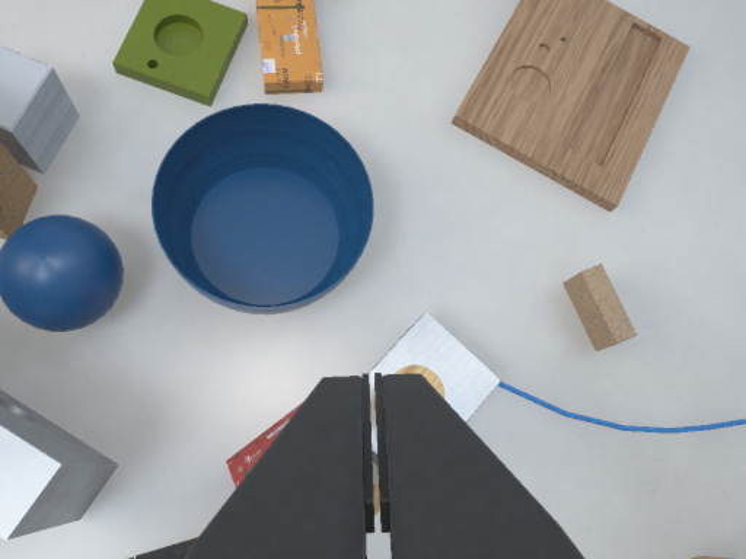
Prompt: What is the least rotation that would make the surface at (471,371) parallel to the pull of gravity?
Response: 90°

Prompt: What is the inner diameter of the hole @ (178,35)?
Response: 3.3 centimeters

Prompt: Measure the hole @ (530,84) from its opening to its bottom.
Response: 0.3 centimeters

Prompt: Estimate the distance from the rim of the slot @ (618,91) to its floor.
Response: 0.6 centimeters

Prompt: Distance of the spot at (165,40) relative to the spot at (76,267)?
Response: 19.2 centimeters

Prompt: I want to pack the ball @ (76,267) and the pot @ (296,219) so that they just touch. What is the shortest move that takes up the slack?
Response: 2.6 centimeters

